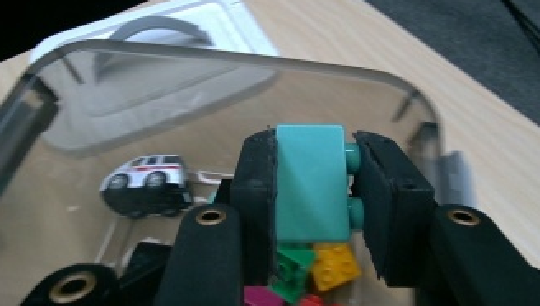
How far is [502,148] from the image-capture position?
327mm

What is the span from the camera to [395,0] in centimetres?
140.7

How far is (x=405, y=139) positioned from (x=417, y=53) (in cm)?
23.3

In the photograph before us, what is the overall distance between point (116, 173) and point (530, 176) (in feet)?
1.16

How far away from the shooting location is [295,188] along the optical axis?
9.5cm

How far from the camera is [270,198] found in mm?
76

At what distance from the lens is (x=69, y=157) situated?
0.33m

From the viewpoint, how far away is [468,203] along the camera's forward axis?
182mm

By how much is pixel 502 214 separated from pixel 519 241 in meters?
0.02

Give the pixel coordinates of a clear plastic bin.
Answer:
[185,63]

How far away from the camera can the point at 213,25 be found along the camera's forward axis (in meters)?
0.41

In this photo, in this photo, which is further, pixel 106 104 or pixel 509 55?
pixel 509 55

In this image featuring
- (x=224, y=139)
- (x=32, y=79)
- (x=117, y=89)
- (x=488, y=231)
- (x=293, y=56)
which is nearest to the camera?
(x=488, y=231)

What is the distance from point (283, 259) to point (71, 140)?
22.3cm

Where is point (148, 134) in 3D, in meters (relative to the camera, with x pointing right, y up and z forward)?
(-0.113, 0.018, 0.339)

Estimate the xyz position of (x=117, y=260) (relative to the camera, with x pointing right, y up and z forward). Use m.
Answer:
(-0.116, -0.082, 0.283)

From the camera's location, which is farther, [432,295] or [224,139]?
[224,139]

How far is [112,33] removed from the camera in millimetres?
361

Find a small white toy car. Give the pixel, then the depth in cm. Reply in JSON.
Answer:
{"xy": [144, 176], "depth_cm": 26.7}

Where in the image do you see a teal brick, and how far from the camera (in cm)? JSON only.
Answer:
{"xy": [310, 181], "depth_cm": 9.5}
